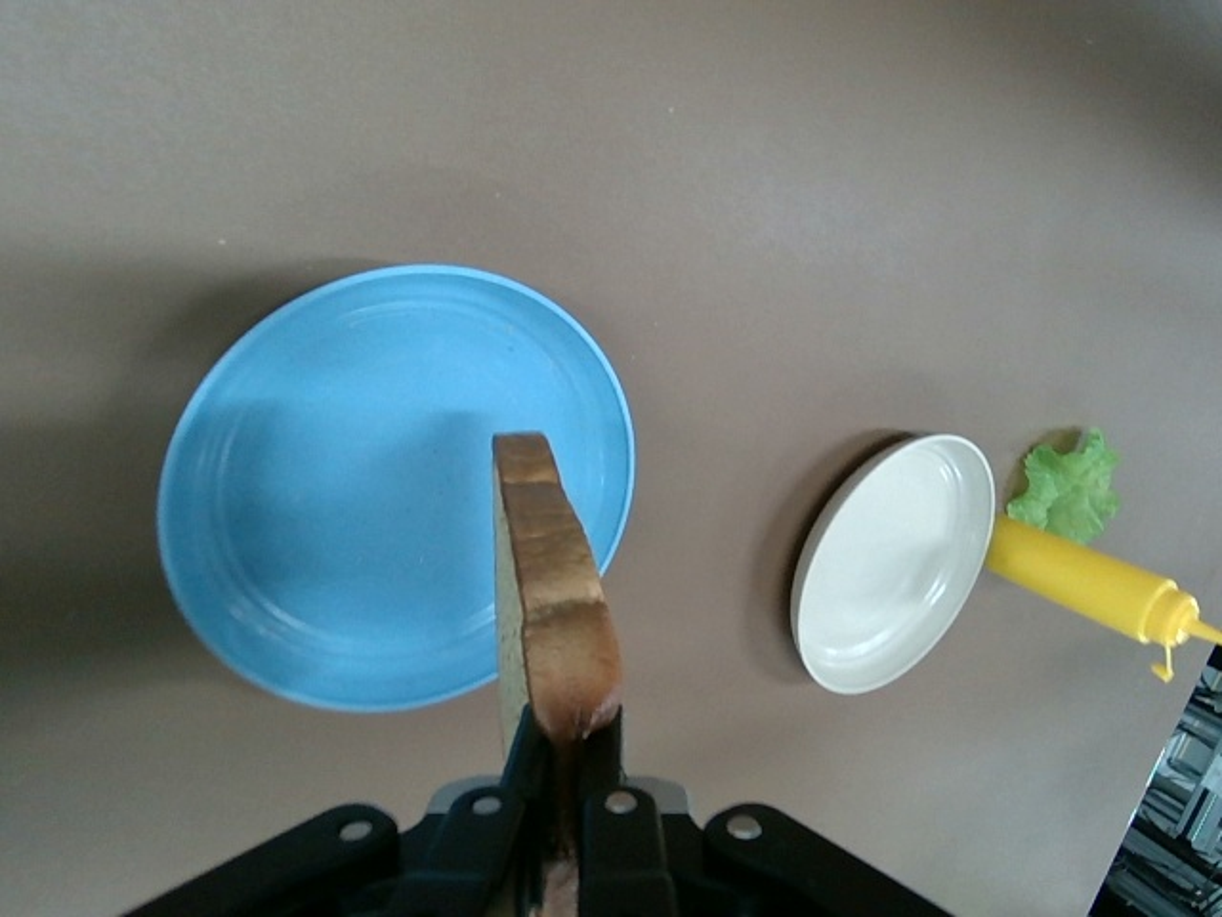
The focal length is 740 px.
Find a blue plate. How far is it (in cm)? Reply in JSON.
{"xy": [325, 501], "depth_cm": 30.7}
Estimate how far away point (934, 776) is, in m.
0.733
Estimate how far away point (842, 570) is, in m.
0.524
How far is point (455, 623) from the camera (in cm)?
35.8
